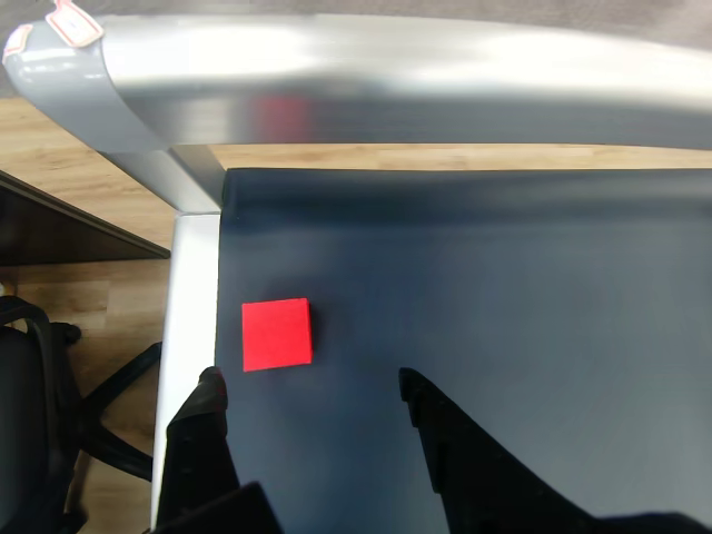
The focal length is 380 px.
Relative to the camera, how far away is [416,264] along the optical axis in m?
0.220

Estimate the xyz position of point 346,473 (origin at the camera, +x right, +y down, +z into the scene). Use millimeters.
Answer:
(-4, 102, 197)

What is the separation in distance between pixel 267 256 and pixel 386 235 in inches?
2.70

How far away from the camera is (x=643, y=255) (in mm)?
226

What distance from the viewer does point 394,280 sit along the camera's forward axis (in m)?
0.218

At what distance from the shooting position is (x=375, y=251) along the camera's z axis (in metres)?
0.220

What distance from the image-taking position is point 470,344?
0.696ft

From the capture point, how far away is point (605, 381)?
0.209 meters

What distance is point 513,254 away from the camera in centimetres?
22.3

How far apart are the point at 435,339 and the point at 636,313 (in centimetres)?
11.6

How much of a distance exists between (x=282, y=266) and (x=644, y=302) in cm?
20.7

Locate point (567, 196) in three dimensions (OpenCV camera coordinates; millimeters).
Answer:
(127, -45, 231)

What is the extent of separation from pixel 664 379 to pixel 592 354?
0.138ft

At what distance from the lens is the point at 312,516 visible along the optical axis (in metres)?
0.192
